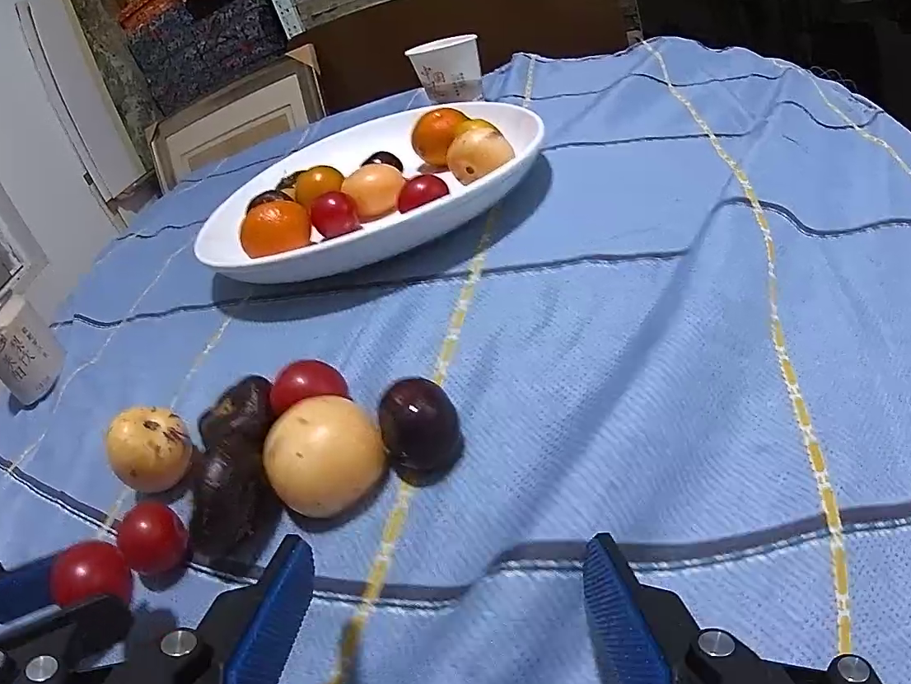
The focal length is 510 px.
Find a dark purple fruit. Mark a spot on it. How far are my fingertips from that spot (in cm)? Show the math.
Where the fingertips would meet: at (454, 553), depth: about 12.9 cm
Dark purple fruit: at (417, 414), depth: about 16.5 cm
Ahead = object depth - fingertip depth = 16.5 - 12.9 = 3.6 cm
Right of the fingertips: about -1.2 cm
Down from the fingertips: about -3.6 cm
Distance = sqrt(ahead^2 + right^2 + down^2) = sqrt(3.6^2 + (-1.2)^2 + (-3.6)^2) = 5.2 cm
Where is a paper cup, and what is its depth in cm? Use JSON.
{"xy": [445, 65], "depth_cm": 40.5}
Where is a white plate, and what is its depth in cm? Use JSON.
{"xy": [399, 232], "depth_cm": 24.1}
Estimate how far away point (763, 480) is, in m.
0.136
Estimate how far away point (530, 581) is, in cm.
12.2
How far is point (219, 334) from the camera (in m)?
0.288
